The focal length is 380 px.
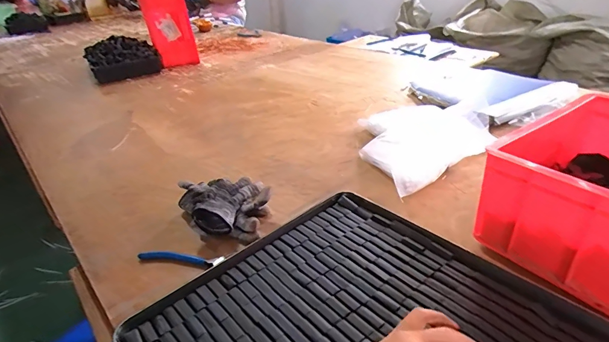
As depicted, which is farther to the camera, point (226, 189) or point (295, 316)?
point (226, 189)

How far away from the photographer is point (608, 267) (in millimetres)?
417

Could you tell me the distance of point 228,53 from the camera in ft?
5.197

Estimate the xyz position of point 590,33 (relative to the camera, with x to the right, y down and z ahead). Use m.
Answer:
(1.491, -0.718, 2.004)

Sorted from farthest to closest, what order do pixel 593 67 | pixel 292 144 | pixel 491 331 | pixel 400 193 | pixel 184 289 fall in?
pixel 593 67, pixel 292 144, pixel 400 193, pixel 184 289, pixel 491 331

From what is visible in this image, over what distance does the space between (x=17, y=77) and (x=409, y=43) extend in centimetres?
154.3

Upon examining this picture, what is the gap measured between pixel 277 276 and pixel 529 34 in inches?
93.06

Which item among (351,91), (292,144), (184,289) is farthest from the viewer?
(351,91)

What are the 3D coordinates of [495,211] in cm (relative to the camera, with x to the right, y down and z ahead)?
(25.3, 5.4, 50.9)

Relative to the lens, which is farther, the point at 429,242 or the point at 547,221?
the point at 429,242

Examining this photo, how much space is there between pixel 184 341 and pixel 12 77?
1513mm

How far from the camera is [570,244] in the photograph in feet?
1.453

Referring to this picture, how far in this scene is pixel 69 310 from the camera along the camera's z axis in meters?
1.392

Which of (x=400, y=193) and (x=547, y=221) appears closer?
(x=547, y=221)

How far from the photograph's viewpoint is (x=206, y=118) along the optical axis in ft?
3.283

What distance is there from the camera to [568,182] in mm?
407

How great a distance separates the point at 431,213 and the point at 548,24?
211.7 cm

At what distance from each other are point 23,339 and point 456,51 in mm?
1964

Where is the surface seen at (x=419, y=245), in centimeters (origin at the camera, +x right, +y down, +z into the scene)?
(15.9, 10.4, 53.4)

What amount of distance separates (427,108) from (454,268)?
20.70 inches

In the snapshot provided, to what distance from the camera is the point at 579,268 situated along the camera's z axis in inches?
17.27

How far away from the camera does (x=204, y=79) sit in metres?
1.310

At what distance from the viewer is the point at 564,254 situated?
45.3 centimetres
